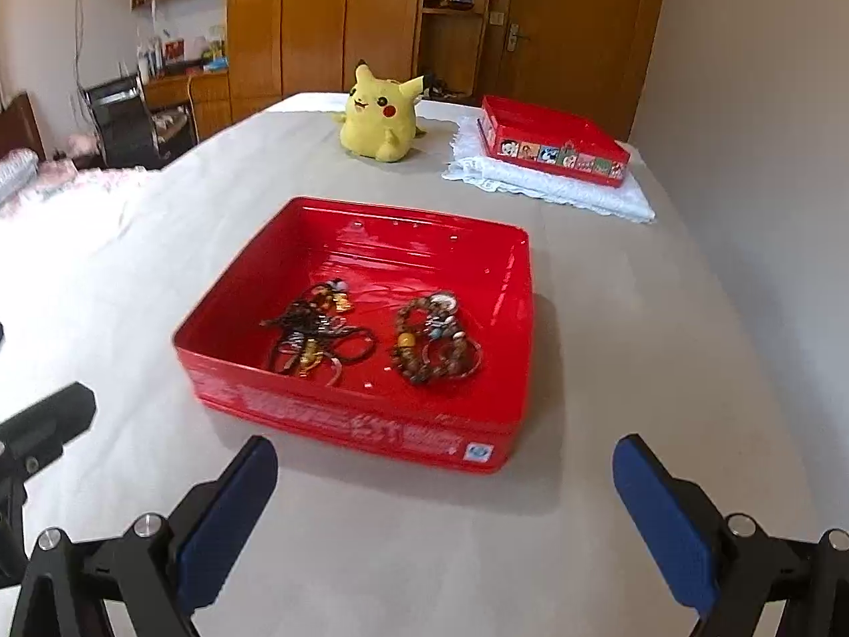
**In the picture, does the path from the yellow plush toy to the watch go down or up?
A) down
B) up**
A

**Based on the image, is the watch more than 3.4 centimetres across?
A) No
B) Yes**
B

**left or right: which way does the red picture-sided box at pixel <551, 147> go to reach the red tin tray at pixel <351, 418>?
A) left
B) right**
A

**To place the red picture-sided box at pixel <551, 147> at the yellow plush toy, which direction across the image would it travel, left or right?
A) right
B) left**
B

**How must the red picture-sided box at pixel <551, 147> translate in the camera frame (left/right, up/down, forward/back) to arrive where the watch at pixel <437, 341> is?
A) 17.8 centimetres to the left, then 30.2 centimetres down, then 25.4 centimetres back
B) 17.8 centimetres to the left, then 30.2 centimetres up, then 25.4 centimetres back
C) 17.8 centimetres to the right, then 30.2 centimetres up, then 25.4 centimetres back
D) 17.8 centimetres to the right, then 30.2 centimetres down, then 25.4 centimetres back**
A

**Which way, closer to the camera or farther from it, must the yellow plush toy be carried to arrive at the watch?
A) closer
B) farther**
A

